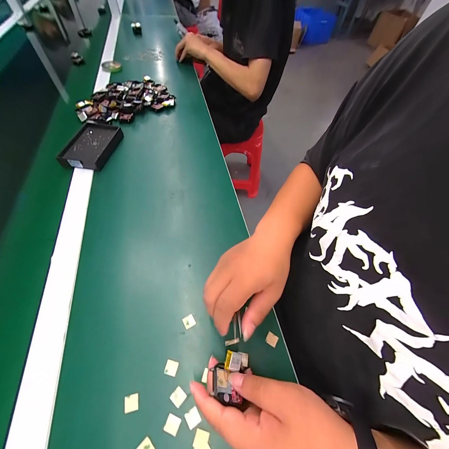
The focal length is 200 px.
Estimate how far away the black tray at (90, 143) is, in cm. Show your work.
Edges: (56, 158), (122, 130)
Real span: about 16.8 cm
Apparent span = sqrt((122 - 56)^2 + (158 - 130)^2) = 72 px
Depth = focal length * real span / apparent span = 200 * 16.8 / 72 = 46.7 cm
